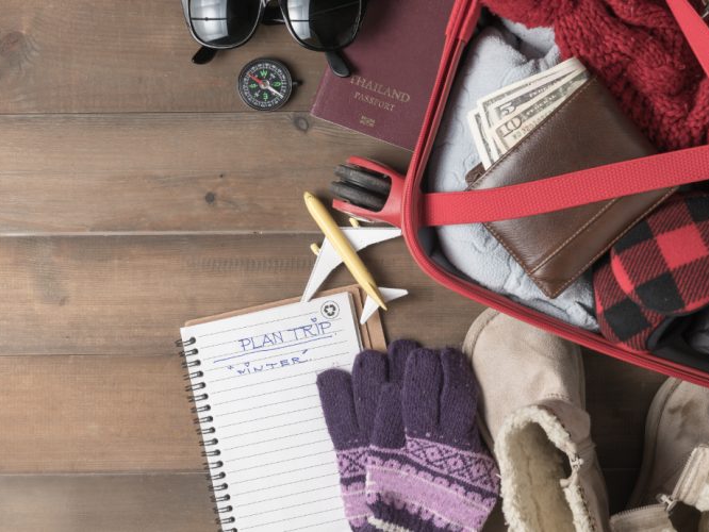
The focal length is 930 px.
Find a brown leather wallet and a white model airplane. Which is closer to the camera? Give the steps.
Brown leather wallet: pixel (565, 154), depth ≈ 64.0 cm
White model airplane: pixel (335, 260), depth ≈ 78.9 cm
Compare the depths: 64.0 < 78.9
Closer: brown leather wallet
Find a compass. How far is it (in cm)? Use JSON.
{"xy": [265, 84], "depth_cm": 77.8}
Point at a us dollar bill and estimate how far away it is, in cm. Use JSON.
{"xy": [524, 92], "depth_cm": 66.0}
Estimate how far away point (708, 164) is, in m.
0.612
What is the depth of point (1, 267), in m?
0.820
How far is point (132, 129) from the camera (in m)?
0.796
